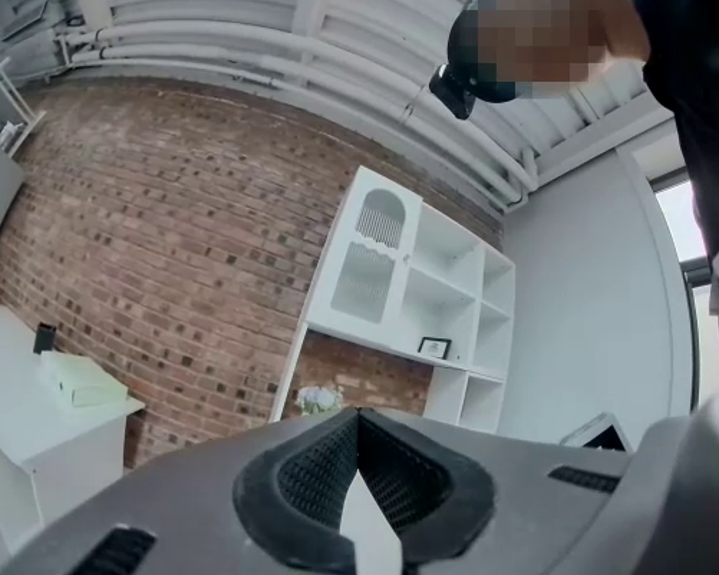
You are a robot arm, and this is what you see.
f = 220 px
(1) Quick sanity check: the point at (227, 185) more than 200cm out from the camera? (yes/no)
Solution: No
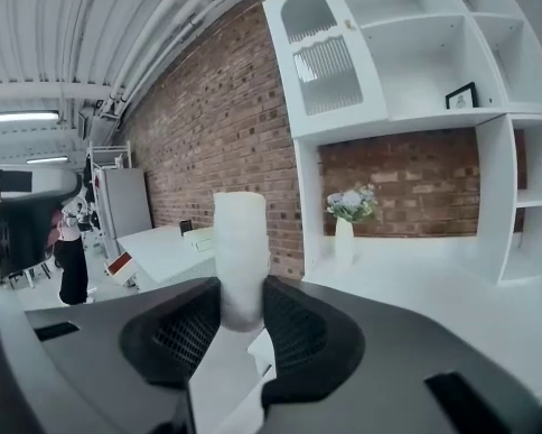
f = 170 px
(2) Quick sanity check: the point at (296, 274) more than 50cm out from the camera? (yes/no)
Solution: Yes
